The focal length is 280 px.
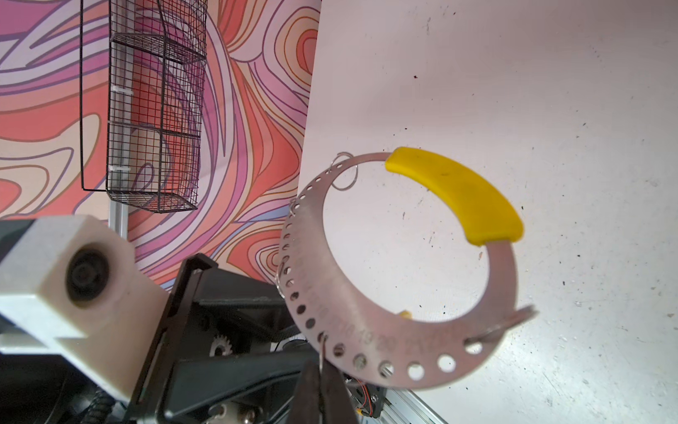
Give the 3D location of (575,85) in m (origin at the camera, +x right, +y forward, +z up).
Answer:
(0.232, 0.297, 0.117)

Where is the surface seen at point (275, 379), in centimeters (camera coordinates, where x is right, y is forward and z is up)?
(-2.8, 11.9, -6.9)

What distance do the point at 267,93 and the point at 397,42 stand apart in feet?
1.061

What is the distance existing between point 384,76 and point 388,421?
533 mm

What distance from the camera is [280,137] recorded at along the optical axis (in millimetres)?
694

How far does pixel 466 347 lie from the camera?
0.260 ft

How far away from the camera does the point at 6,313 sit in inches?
3.00

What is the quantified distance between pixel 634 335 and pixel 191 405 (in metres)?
0.349

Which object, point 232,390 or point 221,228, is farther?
point 221,228

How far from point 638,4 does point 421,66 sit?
21.8cm

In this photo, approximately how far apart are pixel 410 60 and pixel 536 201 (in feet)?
0.882

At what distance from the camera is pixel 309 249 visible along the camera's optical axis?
0.424 ft

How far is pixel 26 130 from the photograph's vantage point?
411mm

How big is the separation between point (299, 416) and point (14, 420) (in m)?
0.169

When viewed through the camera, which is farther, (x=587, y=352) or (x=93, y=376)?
(x=587, y=352)

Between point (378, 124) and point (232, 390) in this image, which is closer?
point (232, 390)

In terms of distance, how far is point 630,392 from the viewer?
26.1 centimetres

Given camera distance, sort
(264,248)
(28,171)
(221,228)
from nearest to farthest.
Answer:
(28,171), (221,228), (264,248)

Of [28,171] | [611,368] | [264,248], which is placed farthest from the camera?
[264,248]

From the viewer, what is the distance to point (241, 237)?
0.679 m

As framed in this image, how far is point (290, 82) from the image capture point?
26.91 inches

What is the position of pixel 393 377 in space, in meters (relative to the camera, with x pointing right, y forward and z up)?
(0.014, 0.077, -0.042)

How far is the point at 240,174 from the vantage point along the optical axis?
649mm
